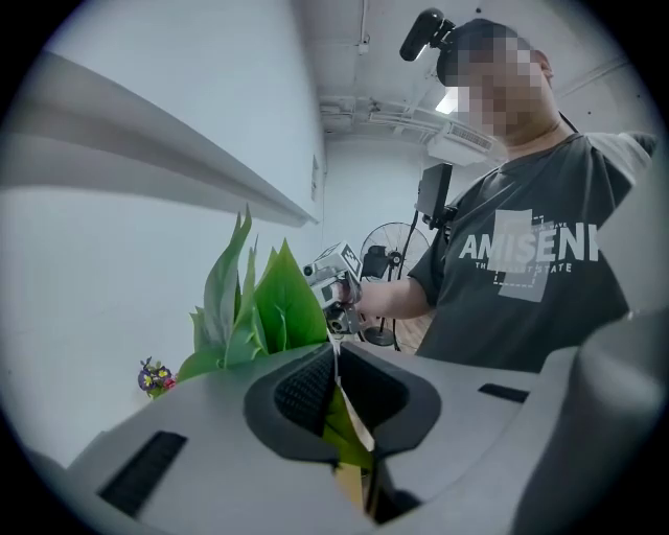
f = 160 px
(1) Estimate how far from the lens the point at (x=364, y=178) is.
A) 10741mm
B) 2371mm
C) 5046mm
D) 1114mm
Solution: B
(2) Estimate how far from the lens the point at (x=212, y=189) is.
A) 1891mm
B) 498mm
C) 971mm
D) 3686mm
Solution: B
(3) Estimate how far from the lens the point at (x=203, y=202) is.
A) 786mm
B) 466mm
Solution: B
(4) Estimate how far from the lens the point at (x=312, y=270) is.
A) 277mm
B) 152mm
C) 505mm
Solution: A
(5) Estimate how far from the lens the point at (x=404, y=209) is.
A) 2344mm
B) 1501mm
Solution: A
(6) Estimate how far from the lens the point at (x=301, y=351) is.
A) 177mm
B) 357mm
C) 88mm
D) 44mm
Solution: C
